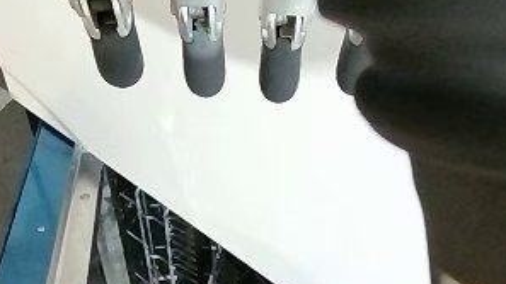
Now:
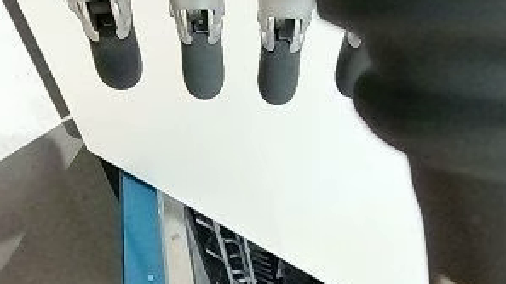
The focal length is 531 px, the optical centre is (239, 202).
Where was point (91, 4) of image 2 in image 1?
on the gripper
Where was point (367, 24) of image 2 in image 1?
on the gripper
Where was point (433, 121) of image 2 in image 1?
on the gripper
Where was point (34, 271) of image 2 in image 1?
out of view
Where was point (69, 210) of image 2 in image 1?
out of view
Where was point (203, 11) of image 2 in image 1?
on the gripper
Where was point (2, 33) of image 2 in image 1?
out of view
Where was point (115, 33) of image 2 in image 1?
on the gripper
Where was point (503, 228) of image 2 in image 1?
on the gripper
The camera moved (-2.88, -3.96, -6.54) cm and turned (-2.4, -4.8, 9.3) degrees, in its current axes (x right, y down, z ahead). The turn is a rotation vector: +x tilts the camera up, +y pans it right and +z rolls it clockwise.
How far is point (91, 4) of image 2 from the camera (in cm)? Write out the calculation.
In image 1: it moves with the camera, so can't triangulate
Estimated depth ≈ 14.5 cm
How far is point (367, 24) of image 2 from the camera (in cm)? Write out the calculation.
In image 1: it moves with the camera, so can't triangulate
Estimated depth ≈ 5.8 cm
